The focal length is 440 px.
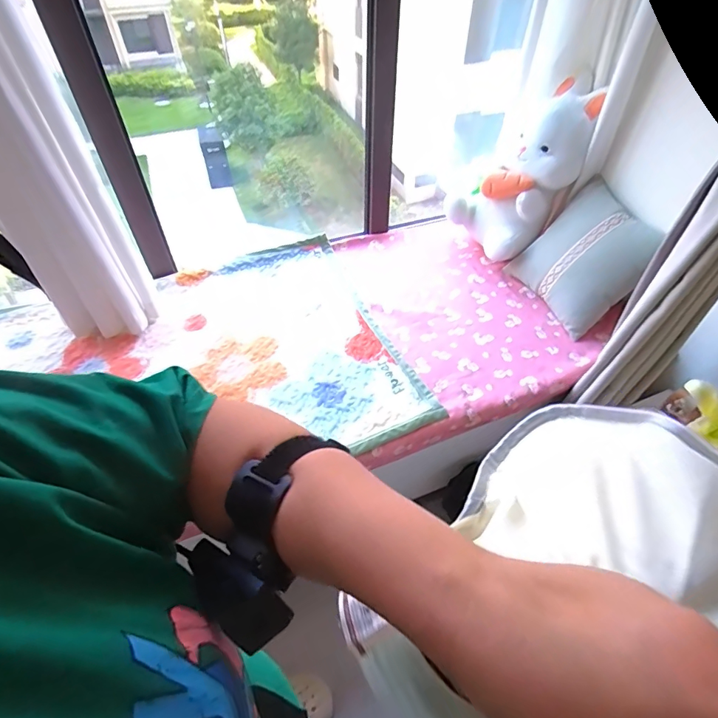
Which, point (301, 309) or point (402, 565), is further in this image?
point (301, 309)

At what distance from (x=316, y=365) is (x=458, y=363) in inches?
15.23

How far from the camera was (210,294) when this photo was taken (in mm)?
1360

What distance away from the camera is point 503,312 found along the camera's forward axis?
1343 millimetres

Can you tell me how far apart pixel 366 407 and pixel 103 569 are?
3.059 ft

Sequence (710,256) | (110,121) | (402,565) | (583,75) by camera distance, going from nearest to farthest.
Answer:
(402,565), (710,256), (110,121), (583,75)

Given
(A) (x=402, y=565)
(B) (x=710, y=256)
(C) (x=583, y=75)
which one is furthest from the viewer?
(C) (x=583, y=75)

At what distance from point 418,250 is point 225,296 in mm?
655

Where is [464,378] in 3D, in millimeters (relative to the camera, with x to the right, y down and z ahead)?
(280, 52, 1182)

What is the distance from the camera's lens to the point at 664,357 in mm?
1024

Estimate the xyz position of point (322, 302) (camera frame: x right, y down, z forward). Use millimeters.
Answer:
(-112, -174, 1367)

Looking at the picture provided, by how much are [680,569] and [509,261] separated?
1.32 metres

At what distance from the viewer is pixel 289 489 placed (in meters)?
0.24

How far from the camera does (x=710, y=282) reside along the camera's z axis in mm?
861

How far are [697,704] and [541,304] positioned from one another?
1330mm

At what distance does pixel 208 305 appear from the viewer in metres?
1.33

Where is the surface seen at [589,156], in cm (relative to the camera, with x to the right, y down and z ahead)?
(66.3, -58.2, 127.6)

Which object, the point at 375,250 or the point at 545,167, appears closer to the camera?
the point at 545,167

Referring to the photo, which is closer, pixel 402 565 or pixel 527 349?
pixel 402 565

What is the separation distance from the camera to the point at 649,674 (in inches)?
5.82

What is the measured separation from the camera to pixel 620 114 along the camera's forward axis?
1192 mm

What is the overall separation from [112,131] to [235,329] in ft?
1.83

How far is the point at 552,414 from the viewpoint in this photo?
428mm
